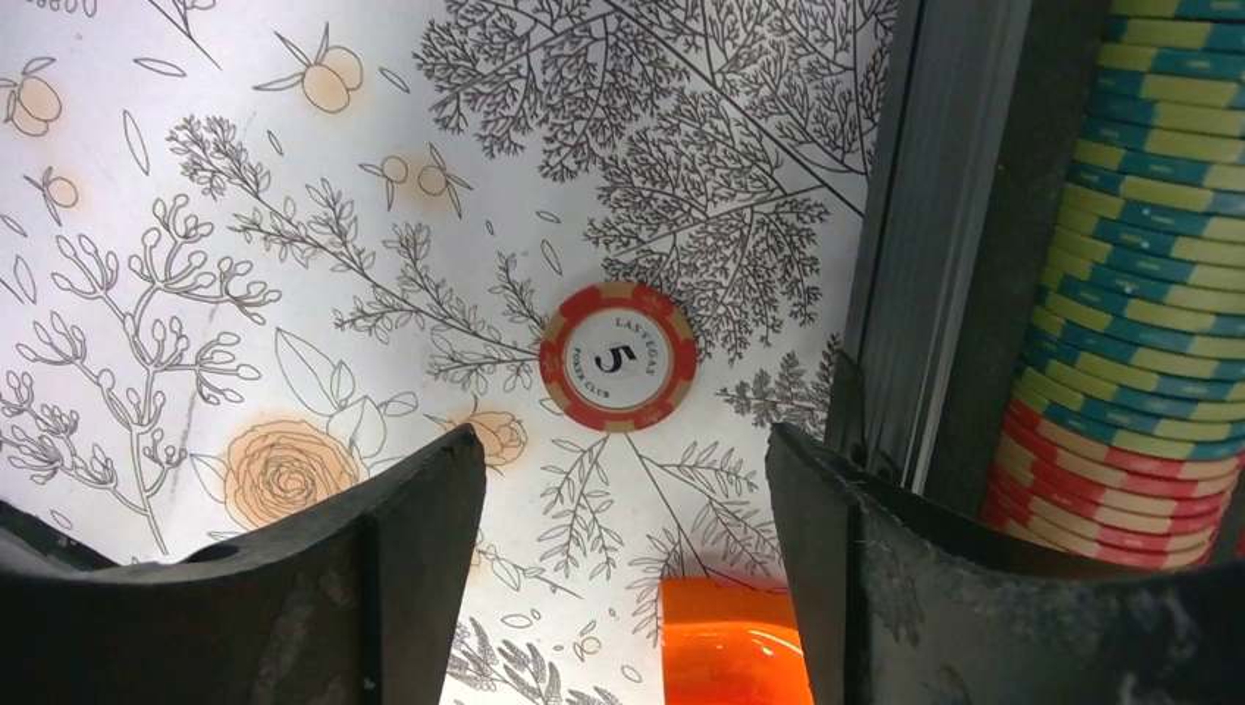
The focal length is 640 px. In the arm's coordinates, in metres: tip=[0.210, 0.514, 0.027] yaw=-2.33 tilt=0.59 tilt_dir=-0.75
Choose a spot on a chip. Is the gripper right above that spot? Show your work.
Chip: at (620, 344)
Where the gripper would land: (626, 408)
Gap right in the image ≈ -0.002 m
Gap up in the image ≈ 0.018 m
Image right, in the arm's axes = (cos(yaw), sin(yaw)) = (cos(-2.33), sin(-2.33)) = (-0.688, -0.725)
Image up, in the arm's axes = (-sin(yaw), cos(yaw)) = (0.725, -0.688)
Move = gap right × image right + gap up × image up = -0.002 × (-0.688, -0.725) + 0.018 × (0.725, -0.688) = (0.014, -0.011) m
Target = tip + move = (0.210, 0.514) + (0.014, -0.011) = (0.224, 0.503) m
Distance to move = √(0.014² + (-0.011)²) = 0.018 m
Lined up (within 0.02 m)? 0.018 < 0.02, so yes
